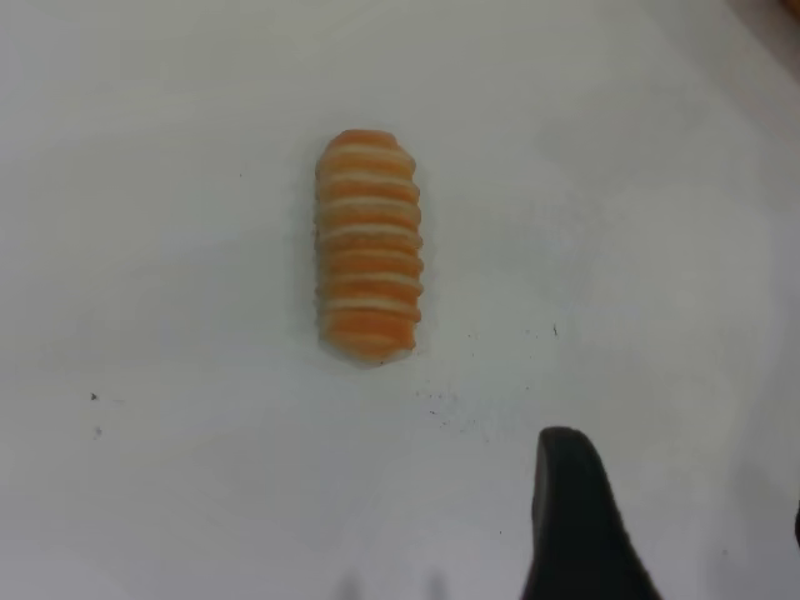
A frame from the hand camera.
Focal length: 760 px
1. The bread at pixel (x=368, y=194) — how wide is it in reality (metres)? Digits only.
0.057
